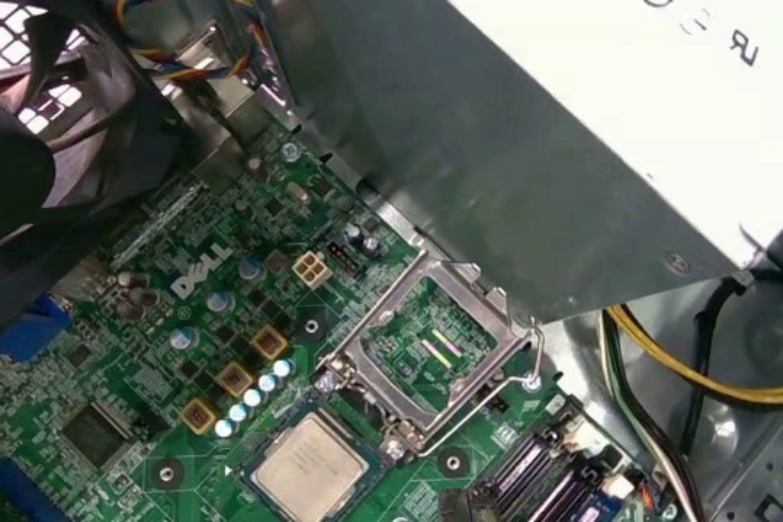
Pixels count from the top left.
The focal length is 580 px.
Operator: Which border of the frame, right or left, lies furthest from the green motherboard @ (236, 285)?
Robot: Right
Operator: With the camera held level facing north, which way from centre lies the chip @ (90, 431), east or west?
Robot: West
